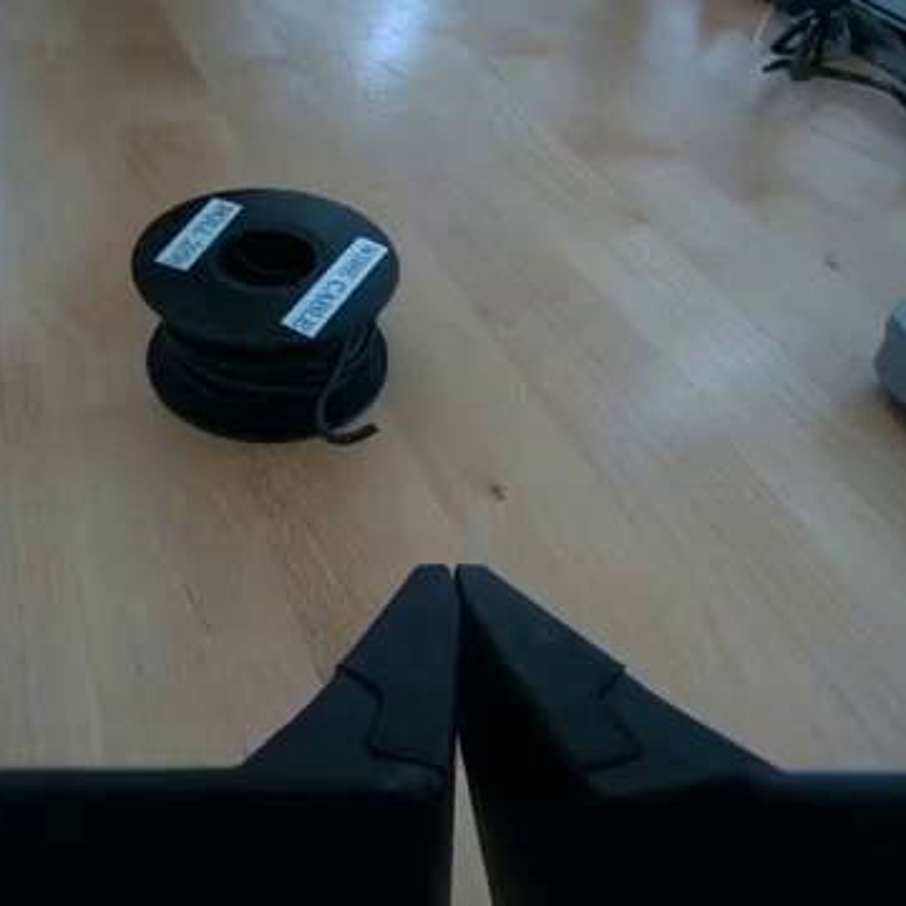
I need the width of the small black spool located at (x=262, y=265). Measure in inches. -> ~2.0 in.
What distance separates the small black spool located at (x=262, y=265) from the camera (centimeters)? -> ~21.2 cm.
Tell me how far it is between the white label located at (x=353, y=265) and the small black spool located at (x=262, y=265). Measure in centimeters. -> ~2.3 cm.
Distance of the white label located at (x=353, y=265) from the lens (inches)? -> ~8.3 in.
